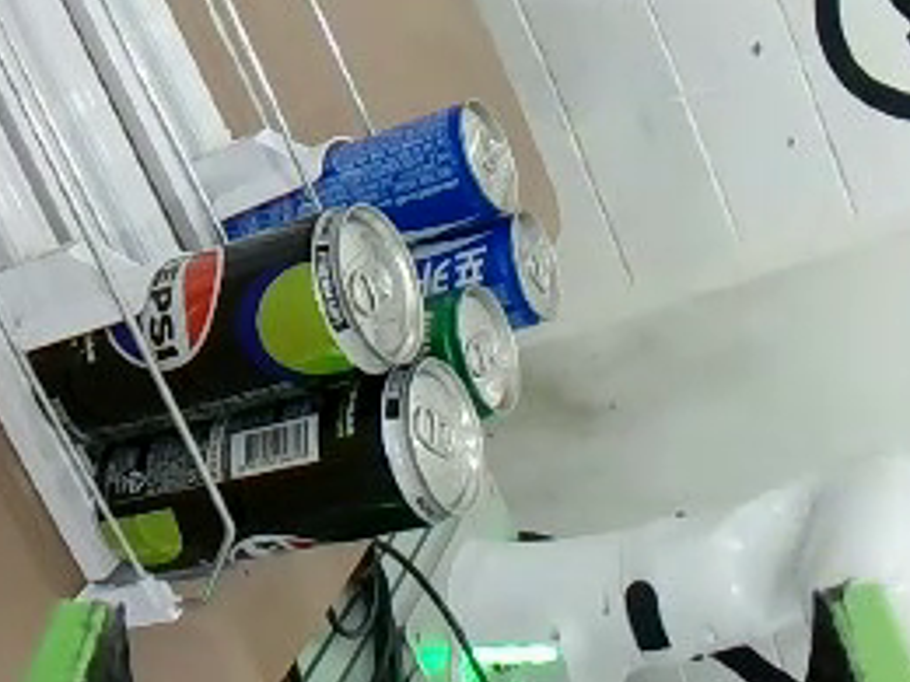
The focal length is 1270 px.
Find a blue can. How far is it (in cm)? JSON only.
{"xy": [442, 169], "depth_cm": 52.2}
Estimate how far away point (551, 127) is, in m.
2.056
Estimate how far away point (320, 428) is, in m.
0.403
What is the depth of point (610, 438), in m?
2.082
